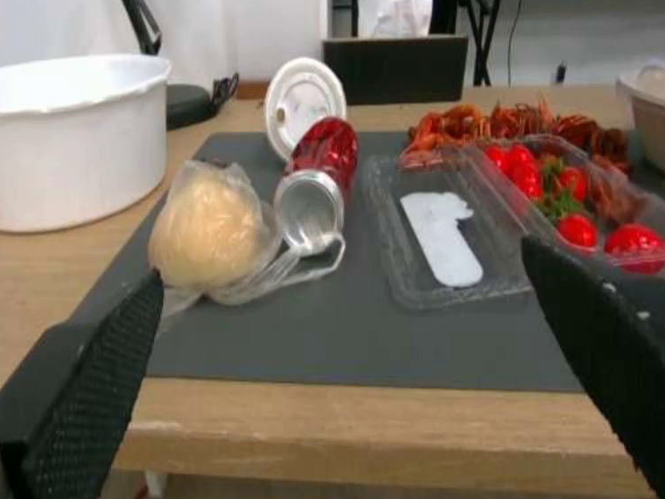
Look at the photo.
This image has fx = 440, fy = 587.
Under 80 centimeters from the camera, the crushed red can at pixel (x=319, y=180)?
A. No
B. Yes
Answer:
B
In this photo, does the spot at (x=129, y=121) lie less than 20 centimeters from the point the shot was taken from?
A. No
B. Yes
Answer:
A
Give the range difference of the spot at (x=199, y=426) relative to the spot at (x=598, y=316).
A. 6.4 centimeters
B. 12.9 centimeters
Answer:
B
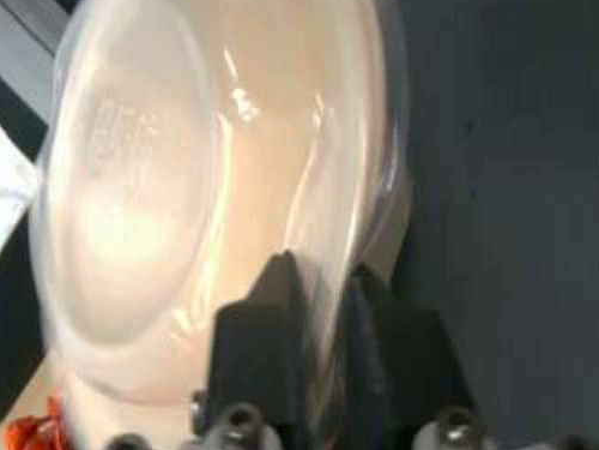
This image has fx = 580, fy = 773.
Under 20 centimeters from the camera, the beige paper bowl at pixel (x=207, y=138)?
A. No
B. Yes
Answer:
B
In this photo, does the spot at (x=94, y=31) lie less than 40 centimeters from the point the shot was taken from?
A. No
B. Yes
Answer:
B
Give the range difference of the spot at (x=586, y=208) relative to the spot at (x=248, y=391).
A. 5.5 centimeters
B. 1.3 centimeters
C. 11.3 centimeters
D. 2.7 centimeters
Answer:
A
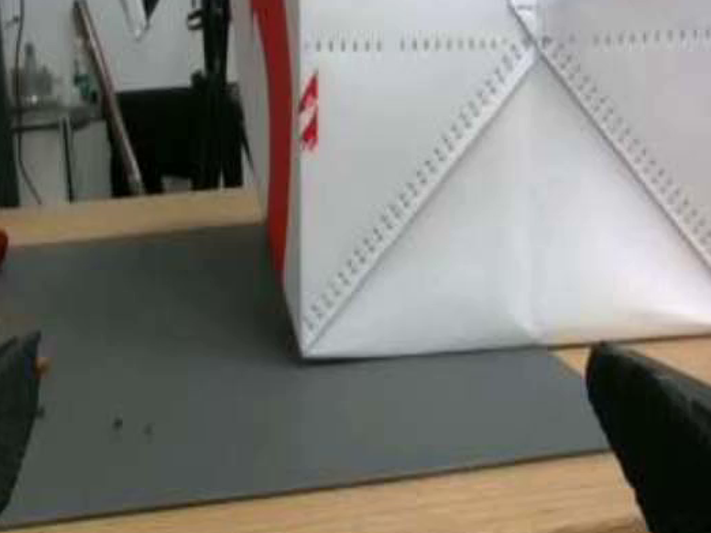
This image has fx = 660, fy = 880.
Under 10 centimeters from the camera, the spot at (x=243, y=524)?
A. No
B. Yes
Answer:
A
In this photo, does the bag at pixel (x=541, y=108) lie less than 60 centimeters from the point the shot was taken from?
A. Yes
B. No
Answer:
A
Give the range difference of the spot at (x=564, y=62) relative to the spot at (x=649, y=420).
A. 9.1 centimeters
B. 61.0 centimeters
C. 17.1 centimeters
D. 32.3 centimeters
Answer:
C
